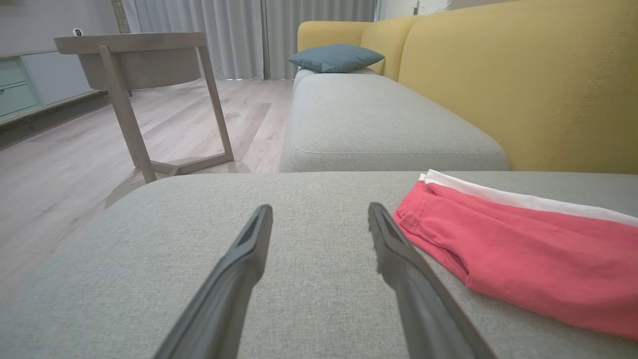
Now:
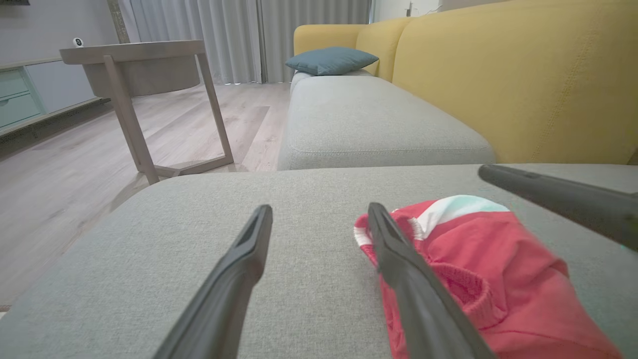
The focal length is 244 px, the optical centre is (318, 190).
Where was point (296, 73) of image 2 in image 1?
[299, 69]
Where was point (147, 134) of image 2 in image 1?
[146, 129]
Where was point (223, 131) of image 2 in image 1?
[223, 128]
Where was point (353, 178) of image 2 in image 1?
[363, 184]
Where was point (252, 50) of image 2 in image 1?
[255, 45]
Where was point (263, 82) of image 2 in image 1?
[265, 78]
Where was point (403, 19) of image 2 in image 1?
[410, 17]
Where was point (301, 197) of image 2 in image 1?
[307, 205]
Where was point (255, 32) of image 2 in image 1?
[258, 27]
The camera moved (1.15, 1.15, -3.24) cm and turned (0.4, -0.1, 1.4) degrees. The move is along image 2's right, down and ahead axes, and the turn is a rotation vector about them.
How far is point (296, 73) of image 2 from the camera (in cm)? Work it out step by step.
Match in image 1: (299, 69)
Lens distortion: small
Corrected for the turn = (299, 69) rotated by (-0.4, 0.1, -1.4) degrees = (297, 72)
Disparity in x = 297 - 296 = 1 px, too small to triangulate
Estimated depth ≈ 182.2 cm
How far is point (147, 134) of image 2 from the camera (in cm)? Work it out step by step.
Match in image 1: (146, 129)
Lens distortion: small
Corrected for the turn = (146, 129) rotated by (-0.4, 0.1, -1.4) degrees = (146, 135)
Disparity in x = 146 - 147 = -1 px, too small to triangulate
Estimated depth ≈ 166.7 cm
